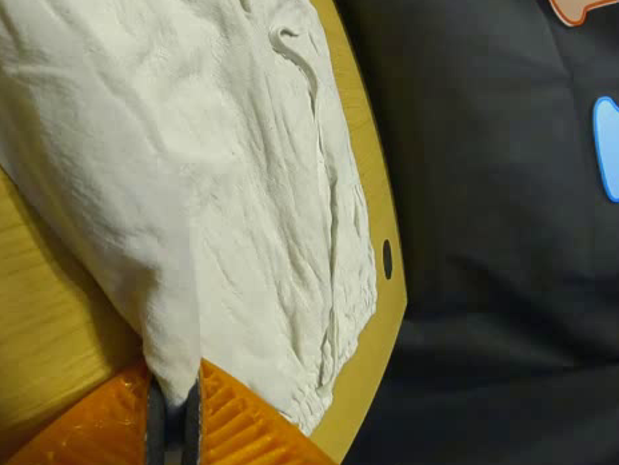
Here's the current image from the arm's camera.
Prompt: What's the spatial distance between the spot at pixel (254, 90) and the trousers @ (115, 27)? Reply in plain English.
Response: The segment joining the spot at pixel (254, 90) and the trousers @ (115, 27) has a length of 8.3 centimeters.

Prompt: Quick one: depth of the trousers @ (115, 27)? Reply in plain English.
Response: From the viewpoint of this photo, the trousers @ (115, 27) is 12.1 centimeters away.

Prompt: Determine the distance from the spot at pixel (160, 87) to the spot at pixel (22, 144). Reply in plain English.
Response: Taking depth into account, the spot at pixel (160, 87) and the spot at pixel (22, 144) are 6.9 centimeters apart.

Prompt: What's the 3D distance the spot at pixel (267, 147) to the spot at pixel (202, 62)? Reply in plain English.
Response: A straight line from the spot at pixel (267, 147) to the spot at pixel (202, 62) would be 5.8 centimeters long.

Prompt: What is the distance between the camera and the spot at pixel (275, 341)? Reply in plain English.
Response: Seen from the camera, the spot at pixel (275, 341) lies at a depth of 20.0 centimeters.

